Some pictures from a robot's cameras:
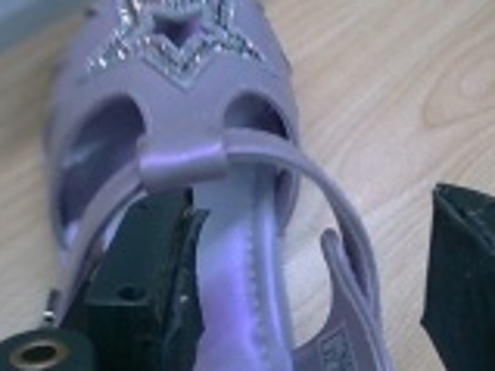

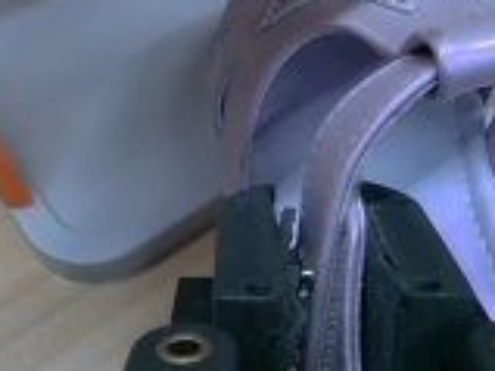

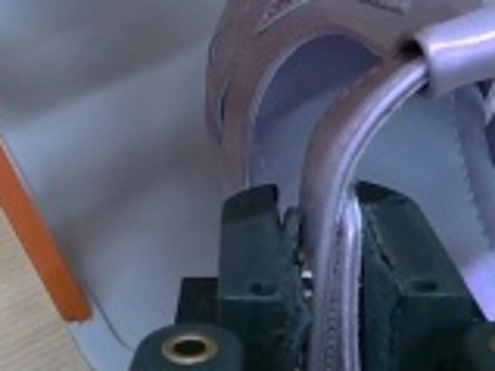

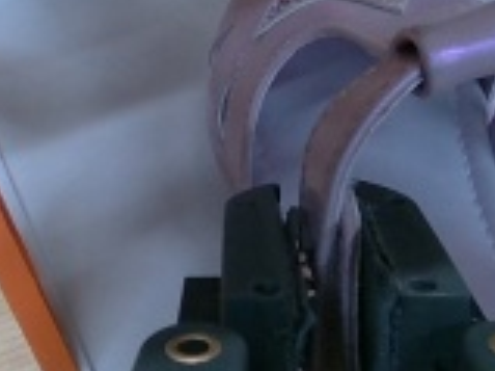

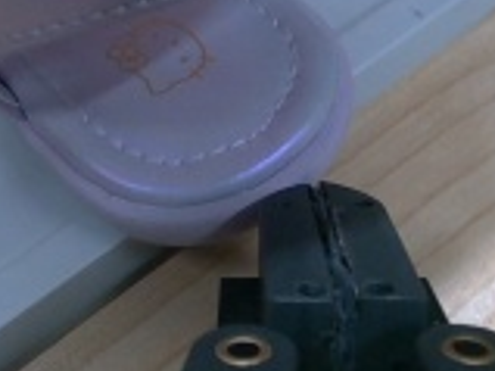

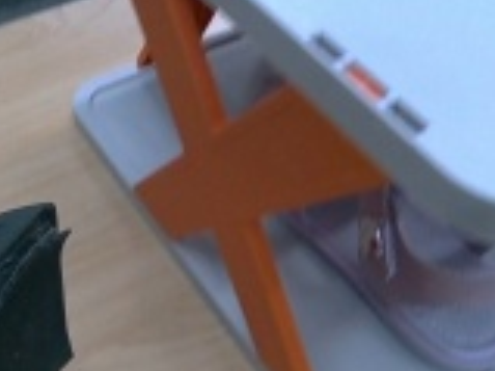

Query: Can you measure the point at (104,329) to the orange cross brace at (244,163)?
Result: 122 mm
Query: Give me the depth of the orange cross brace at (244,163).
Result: 215 mm
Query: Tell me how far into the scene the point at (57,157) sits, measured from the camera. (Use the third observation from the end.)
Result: 196 mm
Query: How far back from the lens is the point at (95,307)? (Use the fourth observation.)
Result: 165 mm
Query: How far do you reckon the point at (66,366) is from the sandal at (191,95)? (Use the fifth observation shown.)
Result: 52 mm
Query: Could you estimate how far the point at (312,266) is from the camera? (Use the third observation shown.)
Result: 91 mm
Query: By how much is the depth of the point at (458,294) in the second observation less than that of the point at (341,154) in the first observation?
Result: 138 mm
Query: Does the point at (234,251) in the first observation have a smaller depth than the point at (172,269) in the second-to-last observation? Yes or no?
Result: no
